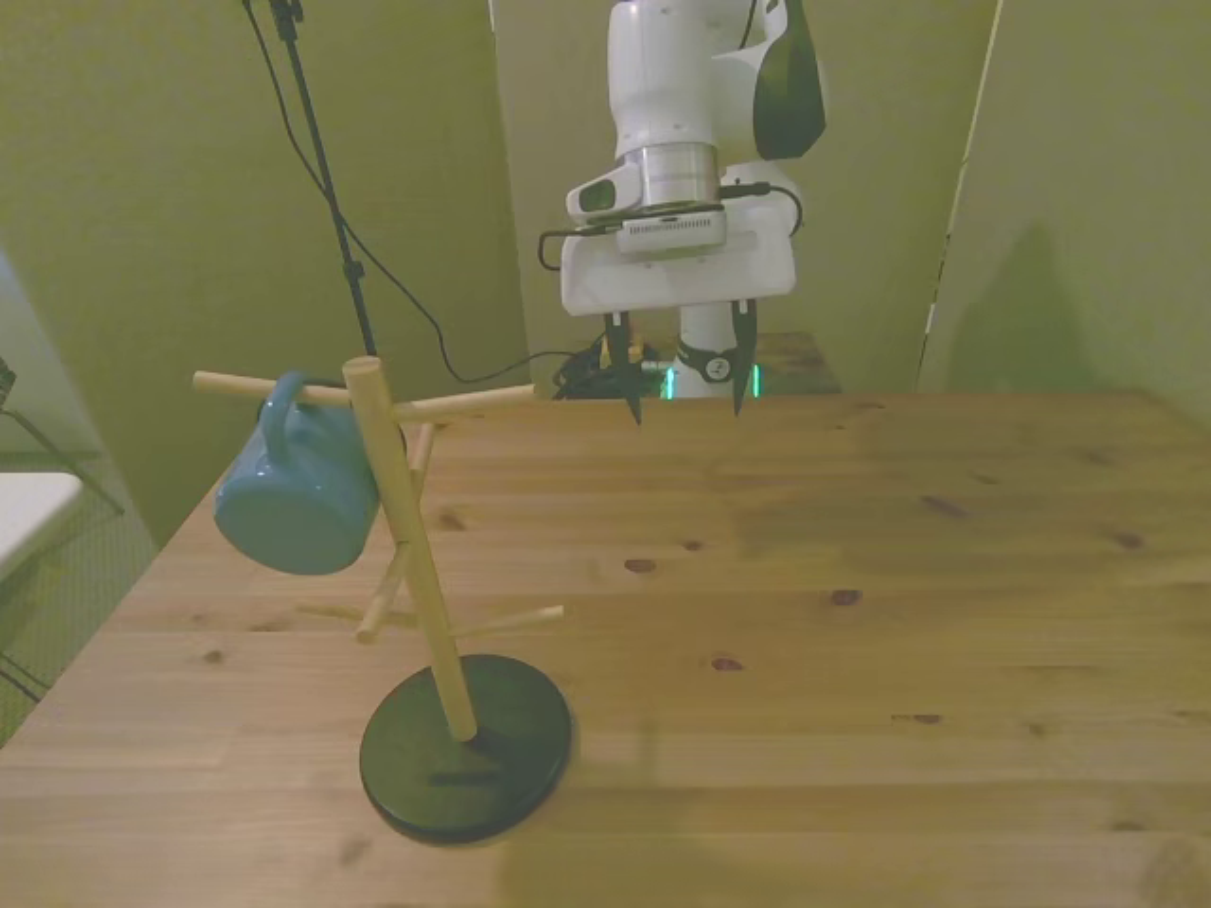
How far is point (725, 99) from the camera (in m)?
0.65
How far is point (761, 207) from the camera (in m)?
0.61
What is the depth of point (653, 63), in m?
0.58
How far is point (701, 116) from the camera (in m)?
0.60
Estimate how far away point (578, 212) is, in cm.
61.6
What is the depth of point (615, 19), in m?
0.60
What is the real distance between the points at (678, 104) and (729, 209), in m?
0.09
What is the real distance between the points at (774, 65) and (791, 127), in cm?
5.2
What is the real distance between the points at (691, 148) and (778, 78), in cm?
11.2
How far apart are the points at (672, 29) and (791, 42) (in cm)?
12.1
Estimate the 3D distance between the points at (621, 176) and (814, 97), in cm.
18.5
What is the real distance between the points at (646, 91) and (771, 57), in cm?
12.9
